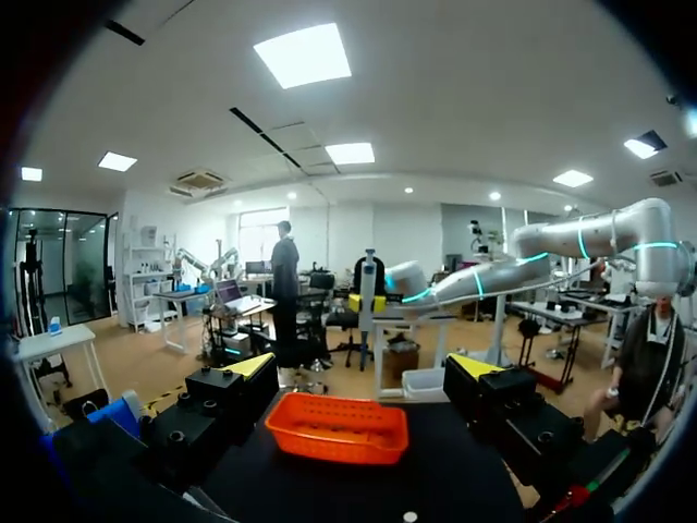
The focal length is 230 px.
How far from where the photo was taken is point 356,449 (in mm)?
352

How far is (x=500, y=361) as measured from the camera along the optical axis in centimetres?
200.5

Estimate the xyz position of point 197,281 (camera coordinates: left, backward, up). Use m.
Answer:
(2.491, -2.926, -0.135)

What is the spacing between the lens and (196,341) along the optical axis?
2672 mm

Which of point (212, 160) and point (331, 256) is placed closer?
point (212, 160)

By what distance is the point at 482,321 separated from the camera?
13.392 feet

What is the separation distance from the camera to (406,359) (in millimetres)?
2219

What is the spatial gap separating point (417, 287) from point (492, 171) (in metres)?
3.582

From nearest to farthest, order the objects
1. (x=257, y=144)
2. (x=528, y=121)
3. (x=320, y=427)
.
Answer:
(x=320, y=427) → (x=528, y=121) → (x=257, y=144)

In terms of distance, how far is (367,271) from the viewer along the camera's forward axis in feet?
1.320

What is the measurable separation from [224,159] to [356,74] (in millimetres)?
2256

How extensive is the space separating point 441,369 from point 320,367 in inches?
50.56

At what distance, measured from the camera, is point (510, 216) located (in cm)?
489.2

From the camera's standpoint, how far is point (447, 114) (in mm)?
1824

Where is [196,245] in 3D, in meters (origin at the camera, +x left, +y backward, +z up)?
(3.750, -4.336, 0.626)

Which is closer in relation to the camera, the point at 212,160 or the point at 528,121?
the point at 528,121

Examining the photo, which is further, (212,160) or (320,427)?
(212,160)

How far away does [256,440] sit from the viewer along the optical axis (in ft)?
1.315

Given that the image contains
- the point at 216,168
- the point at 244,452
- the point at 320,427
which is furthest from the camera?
the point at 216,168

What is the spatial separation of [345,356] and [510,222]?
16.804ft

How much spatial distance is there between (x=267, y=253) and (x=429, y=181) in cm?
407.7

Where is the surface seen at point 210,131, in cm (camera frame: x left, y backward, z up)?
(163.2, -178.4, 155.2)

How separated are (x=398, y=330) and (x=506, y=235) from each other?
380.8 cm
